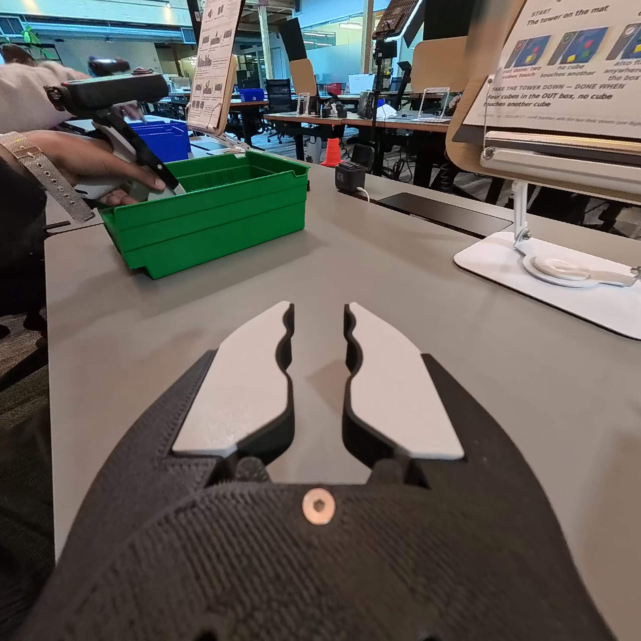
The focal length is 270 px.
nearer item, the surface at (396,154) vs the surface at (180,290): the surface at (180,290)
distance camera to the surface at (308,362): 25.9 cm
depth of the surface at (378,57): 159.6 cm
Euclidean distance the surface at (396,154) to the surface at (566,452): 450.3 cm
